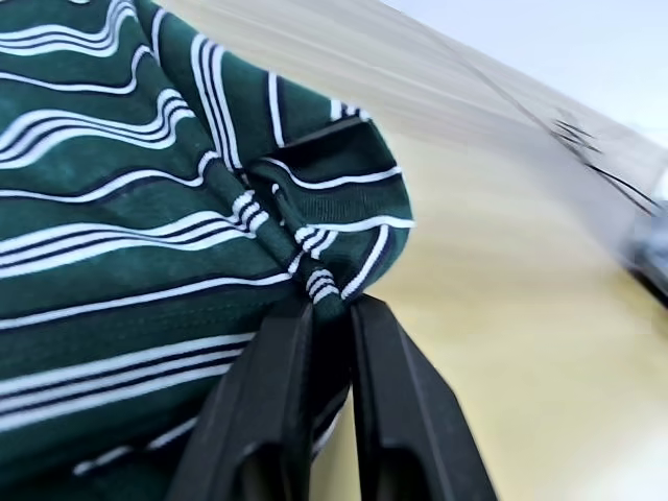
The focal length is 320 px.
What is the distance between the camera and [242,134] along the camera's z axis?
12.5 centimetres

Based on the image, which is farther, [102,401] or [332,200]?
[332,200]

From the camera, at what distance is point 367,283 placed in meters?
0.10

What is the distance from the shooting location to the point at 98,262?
8.3cm

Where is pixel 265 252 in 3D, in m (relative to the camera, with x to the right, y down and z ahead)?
(-0.022, -0.006, 0.103)

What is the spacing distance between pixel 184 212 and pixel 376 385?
8.1 centimetres

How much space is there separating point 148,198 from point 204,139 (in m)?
0.03

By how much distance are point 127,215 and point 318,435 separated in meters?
0.09

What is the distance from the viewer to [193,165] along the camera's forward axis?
0.11m

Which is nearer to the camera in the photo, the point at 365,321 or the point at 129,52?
the point at 365,321

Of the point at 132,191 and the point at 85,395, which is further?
the point at 132,191

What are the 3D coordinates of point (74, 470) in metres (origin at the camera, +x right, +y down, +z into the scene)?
(-0.058, 0.045, 0.070)

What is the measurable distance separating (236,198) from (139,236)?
31mm

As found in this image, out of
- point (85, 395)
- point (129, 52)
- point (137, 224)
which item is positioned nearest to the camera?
point (85, 395)

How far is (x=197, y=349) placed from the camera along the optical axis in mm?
83

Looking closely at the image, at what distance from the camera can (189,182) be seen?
4.37 inches

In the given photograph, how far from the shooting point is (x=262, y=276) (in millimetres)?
98

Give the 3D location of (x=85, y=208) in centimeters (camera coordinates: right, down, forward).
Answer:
(-7.4, -1.9, 9.4)

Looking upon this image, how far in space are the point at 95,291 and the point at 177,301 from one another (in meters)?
0.02

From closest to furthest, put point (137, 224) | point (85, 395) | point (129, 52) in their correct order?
point (85, 395)
point (137, 224)
point (129, 52)

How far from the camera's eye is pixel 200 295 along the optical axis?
0.09 m

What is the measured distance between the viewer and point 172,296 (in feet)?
0.28
